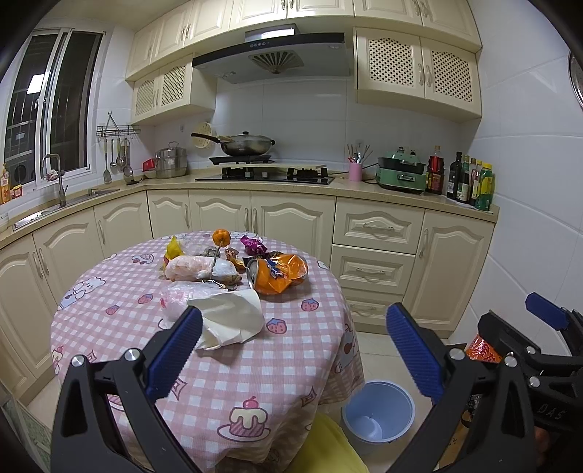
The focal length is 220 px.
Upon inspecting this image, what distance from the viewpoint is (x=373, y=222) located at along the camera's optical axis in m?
0.943

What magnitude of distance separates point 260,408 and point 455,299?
1.195 meters

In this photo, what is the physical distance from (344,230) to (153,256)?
2.565ft

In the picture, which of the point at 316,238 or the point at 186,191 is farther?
the point at 186,191

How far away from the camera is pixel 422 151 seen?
3.965 feet

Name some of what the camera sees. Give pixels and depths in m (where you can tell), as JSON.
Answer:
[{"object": "pink checked cloth", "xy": [225, 368], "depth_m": 0.216}, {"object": "stick", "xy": [216, 255]}]

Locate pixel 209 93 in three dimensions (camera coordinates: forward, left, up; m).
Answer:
(1.367, 0.650, 1.163)

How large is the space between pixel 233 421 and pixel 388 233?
0.945 meters

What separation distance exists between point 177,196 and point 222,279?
3.441 ft

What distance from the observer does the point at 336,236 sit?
101.4 cm

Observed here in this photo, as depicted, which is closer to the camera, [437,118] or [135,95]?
[437,118]

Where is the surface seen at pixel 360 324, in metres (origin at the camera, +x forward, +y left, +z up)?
(1.161, -0.376, -0.450)

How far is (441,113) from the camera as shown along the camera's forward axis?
0.998m

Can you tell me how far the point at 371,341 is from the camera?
1118 mm

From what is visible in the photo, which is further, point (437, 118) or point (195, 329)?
point (437, 118)

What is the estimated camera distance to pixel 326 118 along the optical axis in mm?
1319

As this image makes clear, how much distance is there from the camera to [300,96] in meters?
1.310

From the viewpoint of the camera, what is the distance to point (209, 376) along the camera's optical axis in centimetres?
20.1
